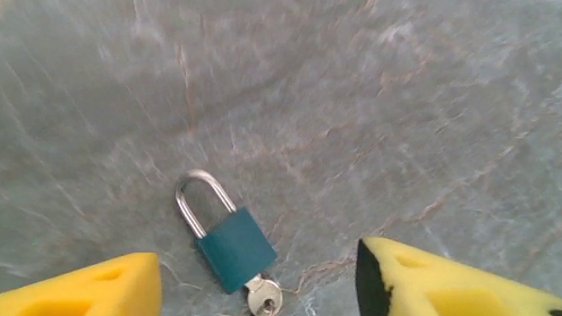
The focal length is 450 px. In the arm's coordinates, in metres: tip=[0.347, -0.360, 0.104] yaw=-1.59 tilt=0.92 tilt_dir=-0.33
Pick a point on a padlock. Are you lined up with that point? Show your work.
Padlock: pixel (235, 248)
Spot straight below the gripper: (173, 276)
Offset right in the picture ~ 0.022 m
Offset up in the picture ~ 0.010 m
Picture right, in the arm's axes = (cos(yaw), sin(yaw)) = (cos(-1.59), sin(-1.59)) = (-0.019, -1.000)
Picture up, in the arm's axes = (-sin(yaw), cos(yaw)) = (1.000, -0.019)
Move = offset right * picture right + offset up * picture up = 0.022 * (-0.019, -1.000) + 0.010 * (1.000, -0.019) = (0.010, -0.022) m
Target = tip + move = (0.347, -0.360) + (0.010, -0.022) = (0.357, -0.382) m
Length of the move = sqrt(0.010**2 + (-0.022)**2) = 0.024 m
Lined up (within 0.02 m)? 0.024 >= 0.02, so no
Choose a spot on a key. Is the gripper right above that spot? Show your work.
Key: pixel (262, 298)
Spot straight below the gripper: (173, 276)
Offset right in the picture ~ 0.036 m
Offset up in the picture ~ -0.007 m
Picture right, in the arm's axes = (cos(yaw), sin(yaw)) = (cos(-1.59), sin(-1.59)) = (-0.019, -1.000)
Picture up, in the arm's axes = (-sin(yaw), cos(yaw)) = (1.000, -0.019)
Move = offset right * picture right + offset up * picture up = 0.036 * (-0.019, -1.000) + (-0.007) * (1.000, -0.019) = (-0.008, -0.036) m
Target = tip + move = (0.347, -0.360) + (-0.008, -0.036) = (0.339, -0.396) m
Length of the move = sqrt((-0.008)**2 + (-0.036)**2) = 0.037 m
Lined up (within 0.02 m)? 0.037 >= 0.02, so no
